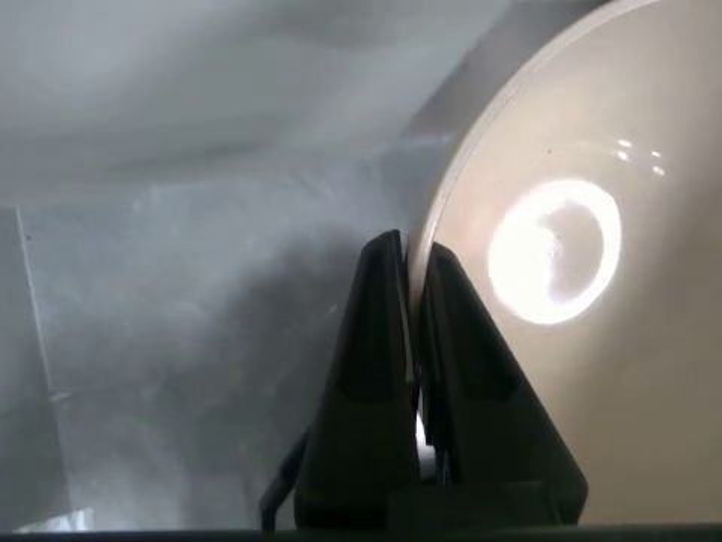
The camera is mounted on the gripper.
Estimate depth: the bowl seen at (644, 286).
Answer:
17.3 cm.
I'd like to know the distance between the bowl seen at (644, 286) and the point at (92, 372).
Answer:
58.8 cm.
Where along the depth axis is the point at (118, 325), counting from the camera?
Answer:
57.9 cm.
quick q: the point at (116, 286) under 35 cm from the cam?
Answer:
No.
The point at (160, 456) — depth?
Answer:
59.9 cm.
Measure how far the point at (118, 325) and the point at (116, 286) are from each other.
Answer:
4.6 cm.
By what amount is the point at (92, 372) deeper than the point at (467, 222)?
Answer:
42.2 cm.
